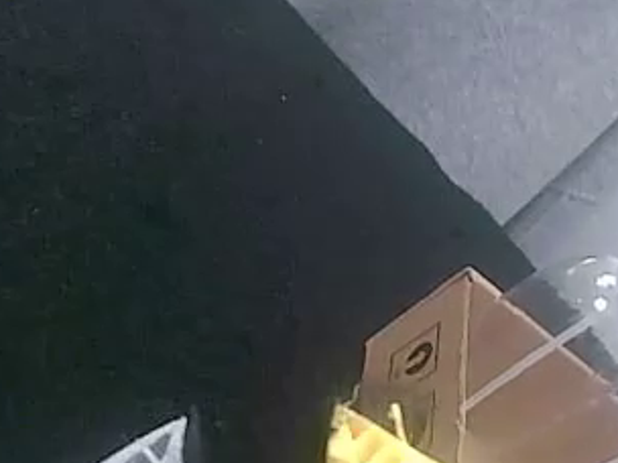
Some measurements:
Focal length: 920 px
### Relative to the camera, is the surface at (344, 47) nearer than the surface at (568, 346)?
no

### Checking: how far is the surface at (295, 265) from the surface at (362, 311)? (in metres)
It's about 0.034 m.

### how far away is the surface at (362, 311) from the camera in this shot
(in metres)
Roughly 0.353 m from the viewpoint.

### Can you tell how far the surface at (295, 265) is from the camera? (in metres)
I'd say 0.340 m.

